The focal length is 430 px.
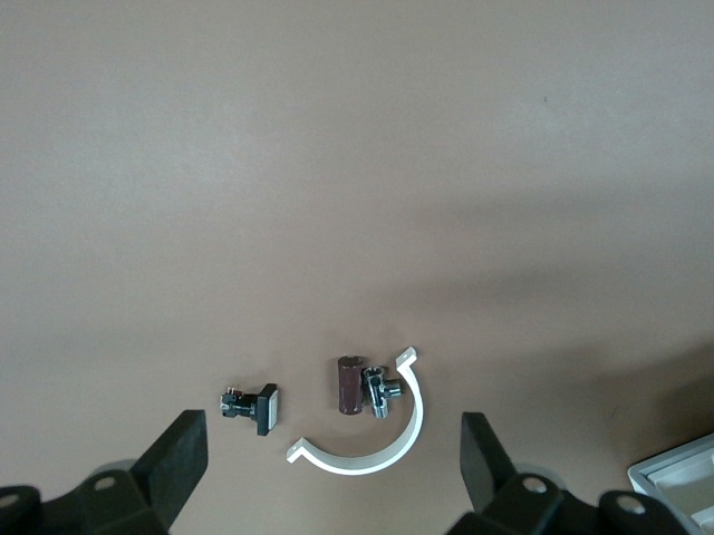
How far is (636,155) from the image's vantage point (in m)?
0.468

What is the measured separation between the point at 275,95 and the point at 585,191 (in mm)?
350

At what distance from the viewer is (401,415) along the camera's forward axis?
52.4 cm

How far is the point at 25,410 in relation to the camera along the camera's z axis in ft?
1.669

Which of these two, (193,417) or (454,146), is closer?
(193,417)

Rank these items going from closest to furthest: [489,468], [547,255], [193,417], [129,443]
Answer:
[489,468]
[193,417]
[547,255]
[129,443]

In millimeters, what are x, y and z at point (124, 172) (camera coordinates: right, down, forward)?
(-251, -106, 456)

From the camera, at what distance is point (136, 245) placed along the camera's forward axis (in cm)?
47.3

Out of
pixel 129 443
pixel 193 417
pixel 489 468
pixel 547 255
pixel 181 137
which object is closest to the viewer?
pixel 489 468

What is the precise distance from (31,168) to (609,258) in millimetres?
640

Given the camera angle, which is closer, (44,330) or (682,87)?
(682,87)

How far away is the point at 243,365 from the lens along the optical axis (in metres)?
0.505

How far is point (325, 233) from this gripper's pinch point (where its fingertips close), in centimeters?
33.0

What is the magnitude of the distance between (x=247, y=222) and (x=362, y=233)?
0.413 ft

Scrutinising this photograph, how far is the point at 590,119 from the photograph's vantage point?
0.459 meters

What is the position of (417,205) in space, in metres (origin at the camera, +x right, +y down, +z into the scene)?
(0.062, -0.073, 0.472)

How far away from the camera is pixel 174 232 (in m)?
0.471

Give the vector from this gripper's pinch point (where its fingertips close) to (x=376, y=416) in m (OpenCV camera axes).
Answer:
(0.029, 0.107, 0.342)

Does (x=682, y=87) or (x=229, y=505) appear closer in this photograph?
(x=682, y=87)

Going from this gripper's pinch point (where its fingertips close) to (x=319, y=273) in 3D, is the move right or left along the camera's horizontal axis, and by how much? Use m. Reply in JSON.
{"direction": "left", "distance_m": 0.035}

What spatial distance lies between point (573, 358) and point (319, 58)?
444mm

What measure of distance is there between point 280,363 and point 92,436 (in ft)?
0.816

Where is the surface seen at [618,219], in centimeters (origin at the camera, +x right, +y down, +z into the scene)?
(28.9, -6.0, 48.1)

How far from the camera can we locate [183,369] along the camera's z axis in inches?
19.86

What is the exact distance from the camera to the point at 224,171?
0.459 m

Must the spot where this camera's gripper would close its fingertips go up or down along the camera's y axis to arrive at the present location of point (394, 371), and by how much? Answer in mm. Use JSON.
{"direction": "down", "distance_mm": 55}

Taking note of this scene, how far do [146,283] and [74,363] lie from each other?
0.134 meters
